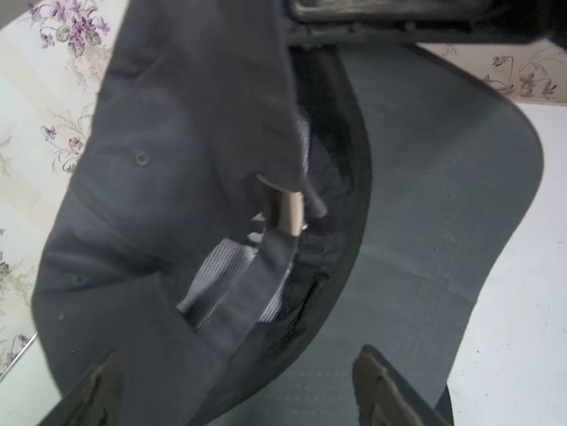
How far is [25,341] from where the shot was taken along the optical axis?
508mm

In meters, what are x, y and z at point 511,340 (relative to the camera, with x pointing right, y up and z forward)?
(0.221, -0.115, 0.361)

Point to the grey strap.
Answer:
[235,290]

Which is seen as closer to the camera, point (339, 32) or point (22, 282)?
point (339, 32)

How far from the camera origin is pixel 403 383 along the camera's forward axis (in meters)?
0.09

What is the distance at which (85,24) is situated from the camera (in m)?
0.46

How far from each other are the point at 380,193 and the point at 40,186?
0.55 meters

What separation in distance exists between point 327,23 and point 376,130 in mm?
49

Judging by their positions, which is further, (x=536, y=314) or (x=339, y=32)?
(x=536, y=314)

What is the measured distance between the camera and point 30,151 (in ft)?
1.48

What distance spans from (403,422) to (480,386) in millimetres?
330

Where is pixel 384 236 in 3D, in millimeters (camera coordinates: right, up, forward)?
(45, -9, 154)

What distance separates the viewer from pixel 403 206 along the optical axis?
153mm

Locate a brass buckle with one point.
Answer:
(286,208)

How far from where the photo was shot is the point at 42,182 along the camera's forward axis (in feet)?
1.57

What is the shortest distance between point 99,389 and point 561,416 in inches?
15.37

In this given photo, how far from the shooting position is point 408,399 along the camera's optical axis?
80 mm

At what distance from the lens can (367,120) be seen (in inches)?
5.22
